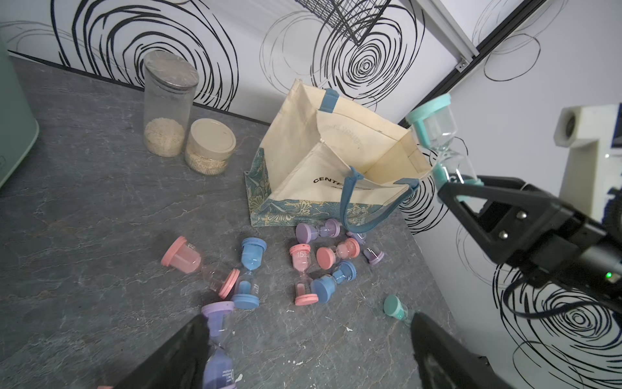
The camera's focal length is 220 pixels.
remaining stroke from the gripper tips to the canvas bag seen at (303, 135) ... 27.5 cm
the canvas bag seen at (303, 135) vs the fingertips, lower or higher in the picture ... higher
